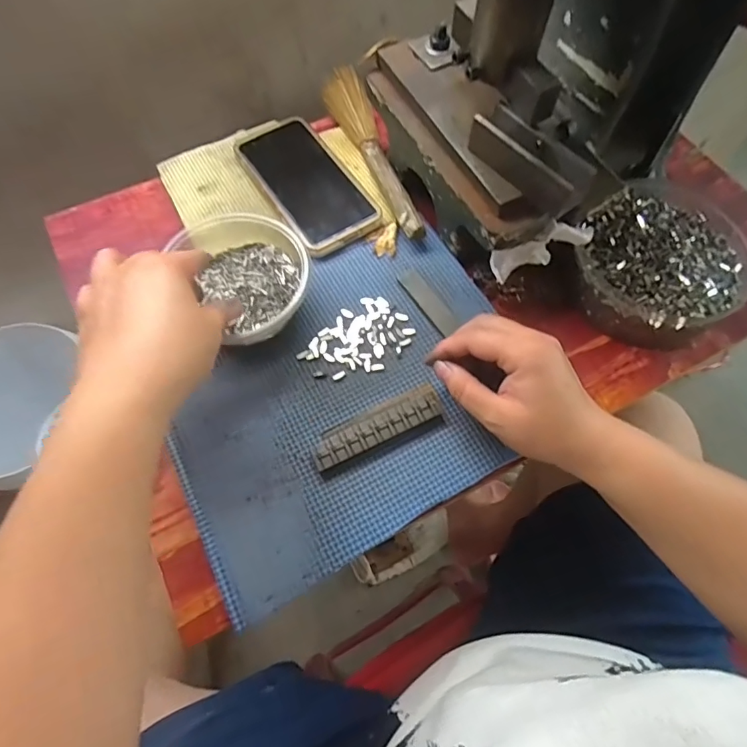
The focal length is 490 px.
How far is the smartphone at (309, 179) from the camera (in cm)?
45.5
